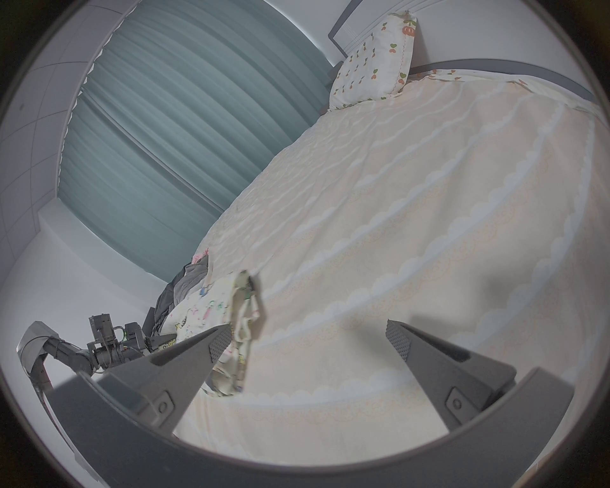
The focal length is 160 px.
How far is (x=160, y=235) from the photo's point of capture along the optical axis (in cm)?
157.1

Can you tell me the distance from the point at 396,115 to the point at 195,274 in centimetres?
79.0

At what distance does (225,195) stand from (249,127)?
68.8 centimetres

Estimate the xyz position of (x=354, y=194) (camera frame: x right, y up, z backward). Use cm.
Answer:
(7.6, 7.7, -23.9)

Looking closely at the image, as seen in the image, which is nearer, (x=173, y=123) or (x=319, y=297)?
(x=319, y=297)

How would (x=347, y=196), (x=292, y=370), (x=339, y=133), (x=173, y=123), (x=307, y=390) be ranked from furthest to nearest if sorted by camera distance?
(x=173, y=123), (x=339, y=133), (x=347, y=196), (x=292, y=370), (x=307, y=390)

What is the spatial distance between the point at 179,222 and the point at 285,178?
1.639 meters

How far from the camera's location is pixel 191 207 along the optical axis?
58.43 inches

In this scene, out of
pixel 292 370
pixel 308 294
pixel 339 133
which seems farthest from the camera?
pixel 339 133

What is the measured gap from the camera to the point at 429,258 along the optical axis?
12.2 centimetres

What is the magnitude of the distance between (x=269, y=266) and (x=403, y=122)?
39.5 centimetres

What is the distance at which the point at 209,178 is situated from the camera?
136.7 cm

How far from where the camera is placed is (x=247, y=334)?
0.211 m

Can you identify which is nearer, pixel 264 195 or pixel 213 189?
pixel 264 195

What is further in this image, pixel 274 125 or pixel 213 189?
pixel 213 189

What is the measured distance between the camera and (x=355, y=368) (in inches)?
4.42

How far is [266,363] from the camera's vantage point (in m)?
0.170

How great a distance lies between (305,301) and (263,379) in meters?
0.108

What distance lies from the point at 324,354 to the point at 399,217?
0.161 m

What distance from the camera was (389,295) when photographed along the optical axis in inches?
5.20

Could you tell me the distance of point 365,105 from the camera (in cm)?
48.8

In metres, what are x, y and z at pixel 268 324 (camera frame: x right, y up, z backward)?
(-0.049, -0.109, -0.209)

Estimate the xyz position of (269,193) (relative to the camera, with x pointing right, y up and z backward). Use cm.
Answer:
(-13.4, 19.7, -60.4)
